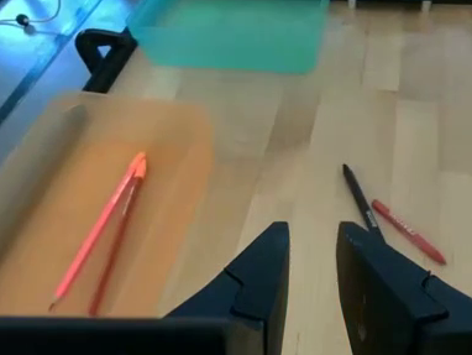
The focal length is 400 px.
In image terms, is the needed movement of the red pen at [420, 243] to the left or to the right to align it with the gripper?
left

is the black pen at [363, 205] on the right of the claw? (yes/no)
yes

